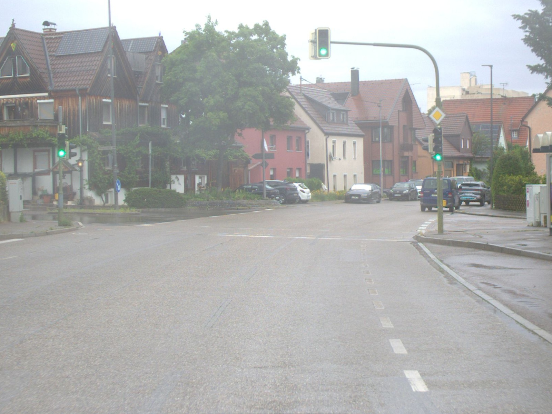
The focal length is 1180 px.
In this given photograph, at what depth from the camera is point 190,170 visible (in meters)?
72.6

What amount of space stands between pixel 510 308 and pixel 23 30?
5339 centimetres

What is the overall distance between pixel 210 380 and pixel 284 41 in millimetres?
58717

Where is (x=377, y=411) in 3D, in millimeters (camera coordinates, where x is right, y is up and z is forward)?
(718, -1435, 8342)

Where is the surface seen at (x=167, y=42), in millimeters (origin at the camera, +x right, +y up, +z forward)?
(-6438, 9665, 70041)

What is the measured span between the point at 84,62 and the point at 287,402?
191 feet

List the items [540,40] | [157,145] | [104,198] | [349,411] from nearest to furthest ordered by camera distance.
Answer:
[349,411] < [540,40] < [104,198] < [157,145]

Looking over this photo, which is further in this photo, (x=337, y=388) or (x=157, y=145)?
(x=157, y=145)

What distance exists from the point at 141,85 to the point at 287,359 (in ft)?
190

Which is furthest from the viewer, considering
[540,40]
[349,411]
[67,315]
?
[540,40]

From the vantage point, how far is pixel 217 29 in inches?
2572

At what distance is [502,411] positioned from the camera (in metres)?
8.22

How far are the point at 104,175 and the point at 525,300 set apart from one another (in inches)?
1937

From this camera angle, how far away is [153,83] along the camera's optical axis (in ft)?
224

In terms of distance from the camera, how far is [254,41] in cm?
6635

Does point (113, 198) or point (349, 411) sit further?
point (113, 198)

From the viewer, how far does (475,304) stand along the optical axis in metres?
16.3

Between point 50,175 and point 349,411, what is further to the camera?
point 50,175

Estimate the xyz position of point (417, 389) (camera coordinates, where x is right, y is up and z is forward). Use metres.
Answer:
(1.10, -1.41, 9.23)

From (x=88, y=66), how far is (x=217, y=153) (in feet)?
41.7

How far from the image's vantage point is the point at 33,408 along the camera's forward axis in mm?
8315

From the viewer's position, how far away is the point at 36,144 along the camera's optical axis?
6254 cm

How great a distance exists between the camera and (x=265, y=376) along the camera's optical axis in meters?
9.78
